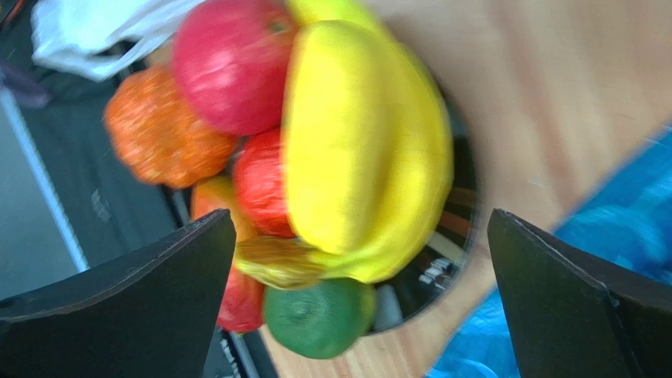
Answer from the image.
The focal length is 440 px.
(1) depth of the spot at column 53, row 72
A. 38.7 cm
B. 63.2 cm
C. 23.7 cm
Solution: A
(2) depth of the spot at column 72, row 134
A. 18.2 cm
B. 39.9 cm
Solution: B
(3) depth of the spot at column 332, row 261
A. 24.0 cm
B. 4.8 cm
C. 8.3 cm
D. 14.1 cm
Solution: A
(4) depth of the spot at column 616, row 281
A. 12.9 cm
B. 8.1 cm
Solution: B
